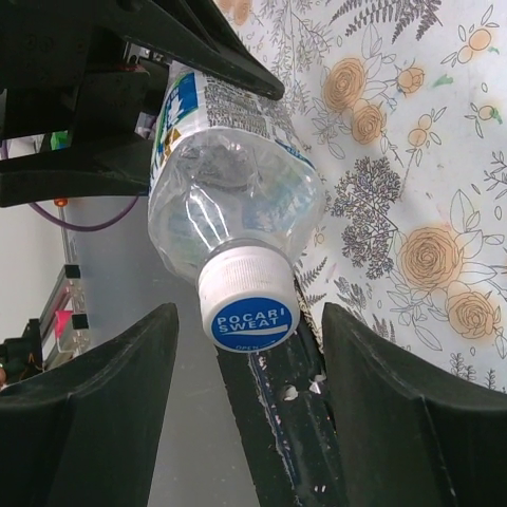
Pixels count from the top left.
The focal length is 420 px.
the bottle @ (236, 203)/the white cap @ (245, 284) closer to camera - The white cap
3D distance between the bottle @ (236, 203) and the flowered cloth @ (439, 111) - 17.7 cm
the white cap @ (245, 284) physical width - 2.8 cm
